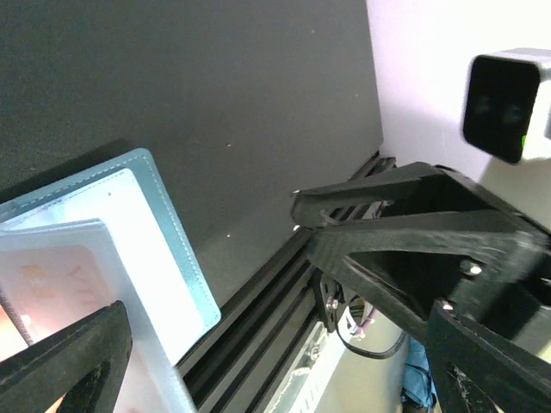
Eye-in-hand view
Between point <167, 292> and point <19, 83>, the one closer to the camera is point <19, 83>.
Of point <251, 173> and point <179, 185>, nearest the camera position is point <179, 185>.
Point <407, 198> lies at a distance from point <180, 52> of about 149 mm.
